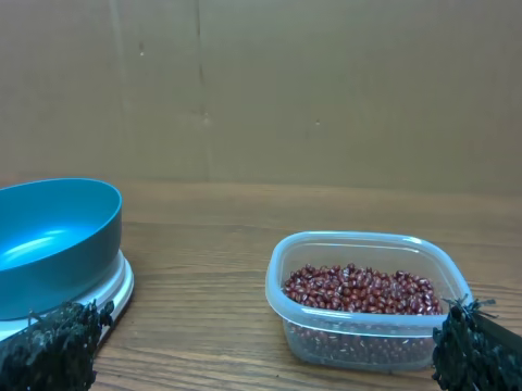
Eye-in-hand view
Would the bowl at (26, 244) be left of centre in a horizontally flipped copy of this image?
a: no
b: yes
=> a
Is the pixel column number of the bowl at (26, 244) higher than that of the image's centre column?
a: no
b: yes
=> a
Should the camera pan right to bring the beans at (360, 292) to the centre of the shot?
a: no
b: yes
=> b
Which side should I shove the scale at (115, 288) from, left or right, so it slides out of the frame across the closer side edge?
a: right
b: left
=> a
